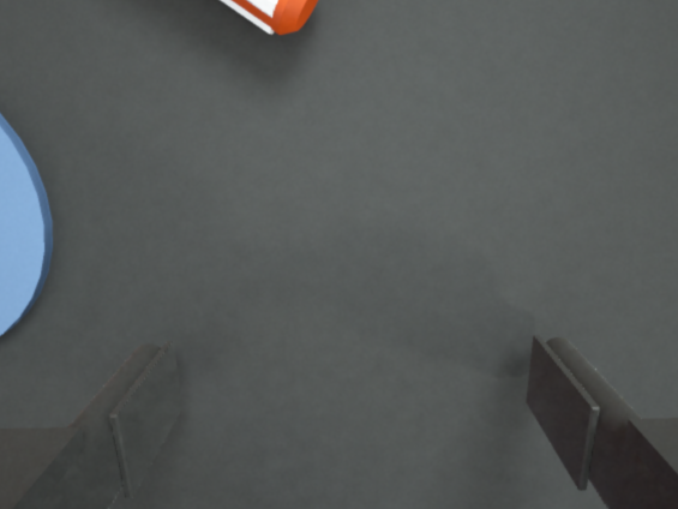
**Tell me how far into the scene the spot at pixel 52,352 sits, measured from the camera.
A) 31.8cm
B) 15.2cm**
B)

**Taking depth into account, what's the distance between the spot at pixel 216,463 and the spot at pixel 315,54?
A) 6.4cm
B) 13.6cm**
B)

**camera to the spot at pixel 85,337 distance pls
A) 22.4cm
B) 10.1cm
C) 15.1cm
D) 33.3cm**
C)

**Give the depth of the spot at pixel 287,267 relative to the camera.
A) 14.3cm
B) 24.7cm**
A)

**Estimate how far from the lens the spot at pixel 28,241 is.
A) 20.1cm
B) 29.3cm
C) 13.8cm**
C)

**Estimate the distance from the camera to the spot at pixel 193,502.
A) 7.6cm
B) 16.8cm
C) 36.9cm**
B)

